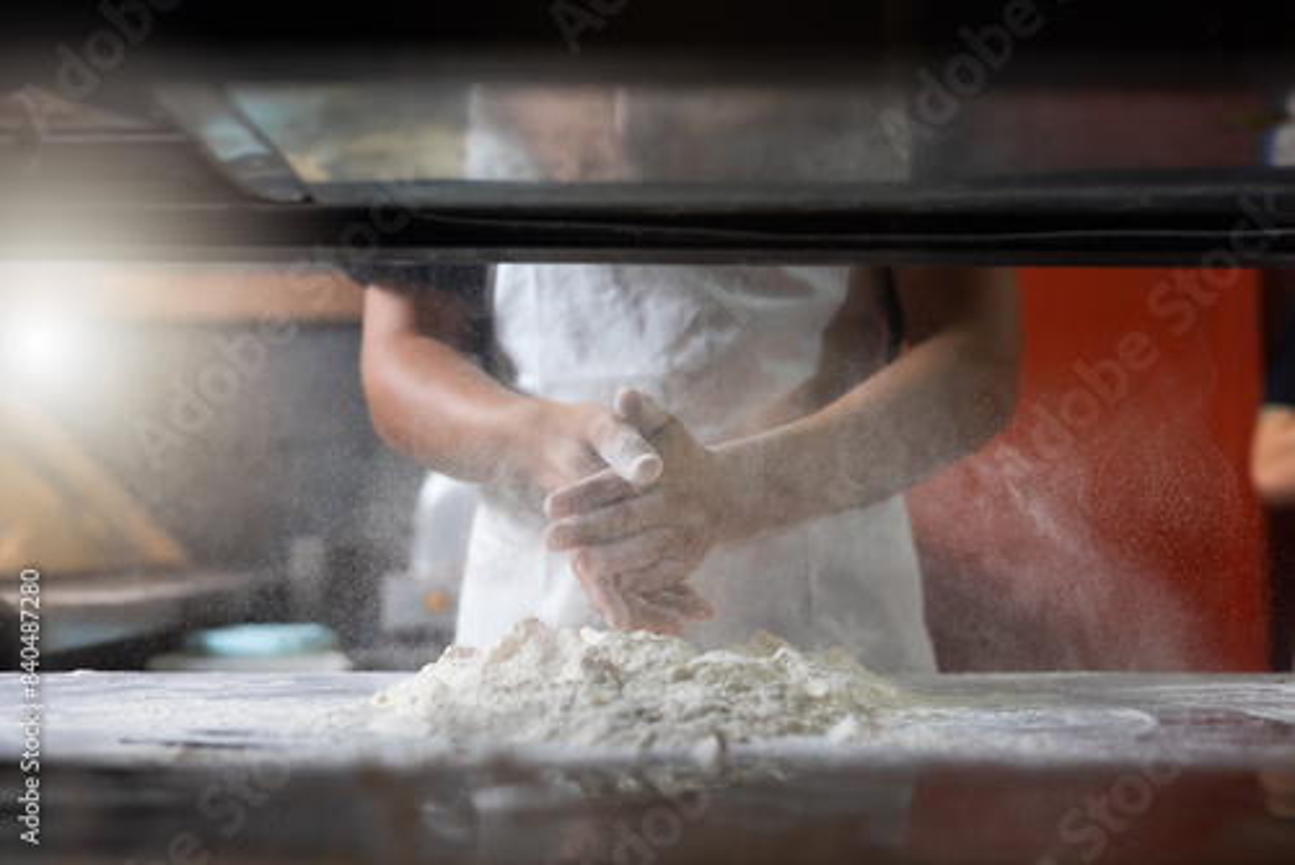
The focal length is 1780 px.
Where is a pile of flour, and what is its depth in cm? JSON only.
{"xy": [628, 692], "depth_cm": 132.2}
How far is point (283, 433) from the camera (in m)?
1.699
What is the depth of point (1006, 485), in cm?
166.7
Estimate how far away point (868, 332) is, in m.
1.751
